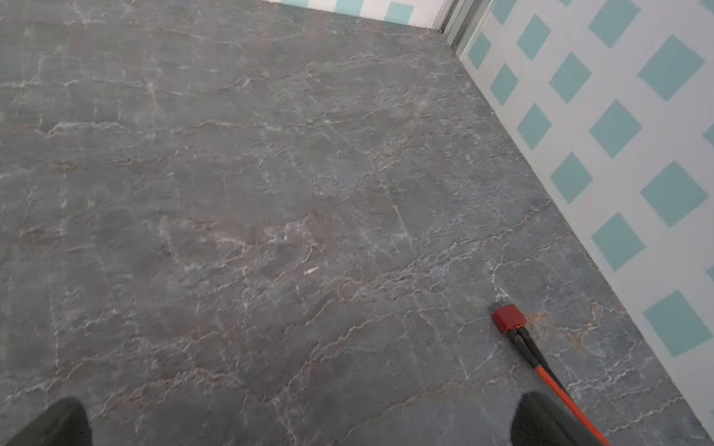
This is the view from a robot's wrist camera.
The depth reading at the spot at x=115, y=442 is 150 mm.
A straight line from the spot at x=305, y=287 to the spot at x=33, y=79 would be 206 mm long.
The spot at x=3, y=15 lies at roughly 257 mm from the camera.
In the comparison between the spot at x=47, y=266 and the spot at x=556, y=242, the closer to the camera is the spot at x=47, y=266.
